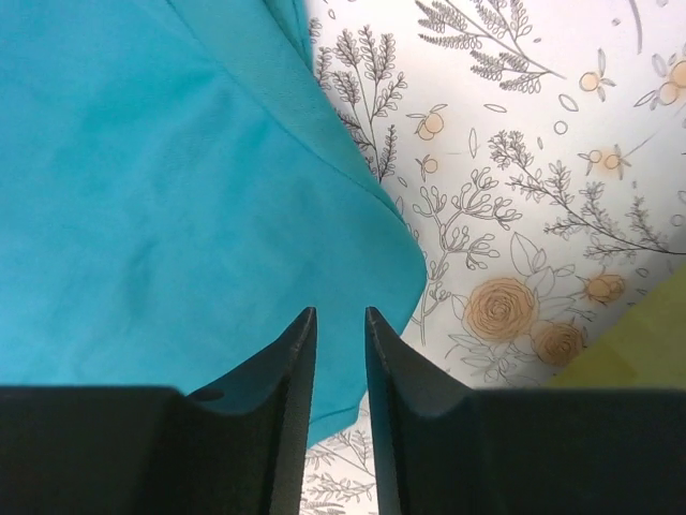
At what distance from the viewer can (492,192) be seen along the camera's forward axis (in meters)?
0.21

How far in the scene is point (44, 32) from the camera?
19.6cm

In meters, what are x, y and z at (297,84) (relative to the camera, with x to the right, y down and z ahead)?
(-0.020, -0.078, 0.185)

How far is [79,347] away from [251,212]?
0.14 metres

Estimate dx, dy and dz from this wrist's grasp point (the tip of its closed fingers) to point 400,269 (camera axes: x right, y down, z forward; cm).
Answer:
(3.1, -1.5, 6.8)

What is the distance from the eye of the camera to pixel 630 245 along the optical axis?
0.714ft

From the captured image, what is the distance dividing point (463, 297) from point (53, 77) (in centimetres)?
23.6

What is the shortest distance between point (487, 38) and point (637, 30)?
66 millimetres

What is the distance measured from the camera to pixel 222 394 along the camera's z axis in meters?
0.07

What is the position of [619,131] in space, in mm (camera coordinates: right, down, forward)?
(133, -63, 201)

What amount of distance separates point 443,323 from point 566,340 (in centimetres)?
7.1

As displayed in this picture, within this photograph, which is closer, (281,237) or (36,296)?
(281,237)

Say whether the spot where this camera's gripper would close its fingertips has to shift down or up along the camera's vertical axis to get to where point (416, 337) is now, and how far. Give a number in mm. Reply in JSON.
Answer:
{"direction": "down", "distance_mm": 24}

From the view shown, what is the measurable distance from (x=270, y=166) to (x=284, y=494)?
154 millimetres

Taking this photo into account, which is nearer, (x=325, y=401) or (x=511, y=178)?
(x=511, y=178)

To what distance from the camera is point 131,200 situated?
221mm

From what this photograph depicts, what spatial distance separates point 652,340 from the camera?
7.04 inches

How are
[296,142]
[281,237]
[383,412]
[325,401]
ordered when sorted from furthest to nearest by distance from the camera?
[325,401] > [281,237] > [296,142] > [383,412]

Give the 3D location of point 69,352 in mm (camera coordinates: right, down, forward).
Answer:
(-169, 56, 257)

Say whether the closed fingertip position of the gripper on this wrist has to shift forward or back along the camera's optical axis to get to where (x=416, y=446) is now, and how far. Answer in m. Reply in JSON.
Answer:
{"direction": "back", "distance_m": 0.095}

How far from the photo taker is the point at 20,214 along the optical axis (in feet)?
0.75

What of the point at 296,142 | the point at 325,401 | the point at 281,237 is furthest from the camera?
the point at 325,401

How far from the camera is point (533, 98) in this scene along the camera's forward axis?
0.650 ft

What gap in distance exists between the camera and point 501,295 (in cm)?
23.1

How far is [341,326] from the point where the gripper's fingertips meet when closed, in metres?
0.08

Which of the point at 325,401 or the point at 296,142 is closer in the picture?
the point at 296,142

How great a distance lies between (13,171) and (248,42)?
14.8 centimetres
